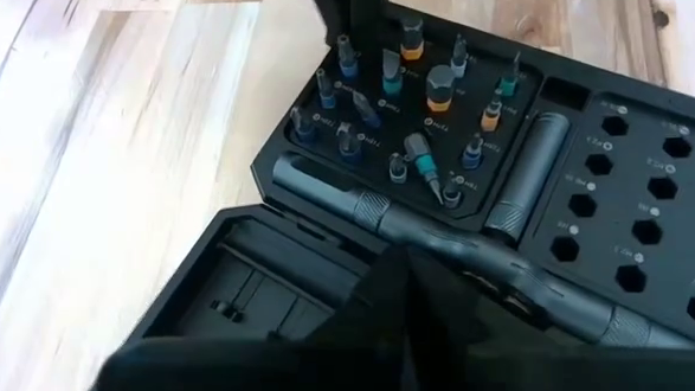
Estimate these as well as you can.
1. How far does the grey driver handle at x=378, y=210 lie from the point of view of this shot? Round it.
11cm
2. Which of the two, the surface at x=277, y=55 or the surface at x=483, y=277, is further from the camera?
the surface at x=277, y=55
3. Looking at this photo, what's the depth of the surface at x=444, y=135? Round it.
12cm
